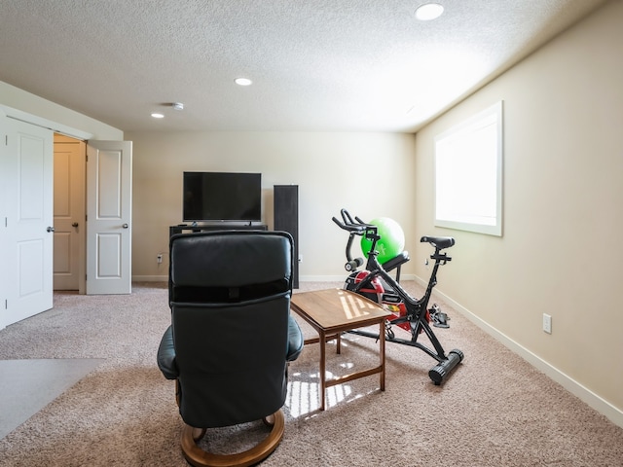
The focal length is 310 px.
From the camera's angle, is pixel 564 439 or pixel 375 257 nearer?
pixel 564 439

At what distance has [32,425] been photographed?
1639 mm

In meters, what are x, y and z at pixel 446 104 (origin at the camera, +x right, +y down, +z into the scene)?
(1.58, -1.51, 3.64)

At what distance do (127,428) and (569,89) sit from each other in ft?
10.9

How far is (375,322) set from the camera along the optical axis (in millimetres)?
1907

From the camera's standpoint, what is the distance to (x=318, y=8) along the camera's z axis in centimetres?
191

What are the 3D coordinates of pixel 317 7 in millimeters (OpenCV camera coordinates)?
(39, -1388, 1903)

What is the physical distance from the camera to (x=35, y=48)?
2398 mm

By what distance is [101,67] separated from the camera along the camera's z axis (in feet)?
8.93

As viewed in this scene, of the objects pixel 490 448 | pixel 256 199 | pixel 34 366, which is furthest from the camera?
pixel 256 199

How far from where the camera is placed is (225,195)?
466 centimetres

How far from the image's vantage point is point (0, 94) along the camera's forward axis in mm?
2984

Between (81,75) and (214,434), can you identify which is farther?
(81,75)

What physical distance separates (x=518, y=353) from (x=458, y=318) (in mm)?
834

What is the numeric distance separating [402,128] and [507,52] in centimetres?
238

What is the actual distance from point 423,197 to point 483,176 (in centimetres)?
147

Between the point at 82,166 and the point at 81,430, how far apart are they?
390 centimetres

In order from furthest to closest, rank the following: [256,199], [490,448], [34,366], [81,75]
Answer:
1. [256,199]
2. [81,75]
3. [34,366]
4. [490,448]

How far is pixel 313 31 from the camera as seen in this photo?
216 cm

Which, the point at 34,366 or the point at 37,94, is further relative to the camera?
the point at 37,94

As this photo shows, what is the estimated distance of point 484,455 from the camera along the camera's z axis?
1.44m

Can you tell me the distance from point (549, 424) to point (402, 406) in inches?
29.9

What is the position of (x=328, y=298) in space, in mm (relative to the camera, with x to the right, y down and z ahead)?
(129, 490, 2350)
